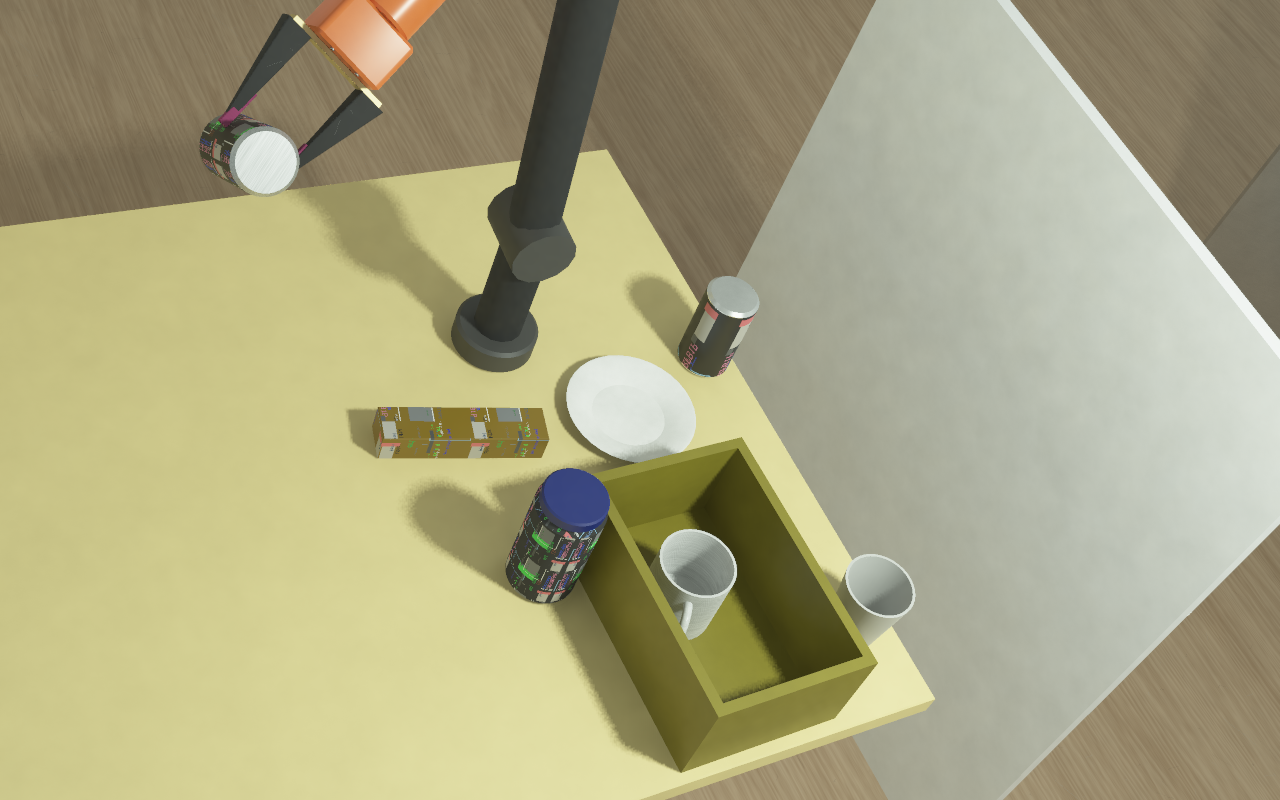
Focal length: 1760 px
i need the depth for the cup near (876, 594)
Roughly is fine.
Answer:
approximately 2.0 metres
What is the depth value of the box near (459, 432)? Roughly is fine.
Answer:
approximately 2.0 metres
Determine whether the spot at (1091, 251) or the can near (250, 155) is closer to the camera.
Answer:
the can near (250, 155)
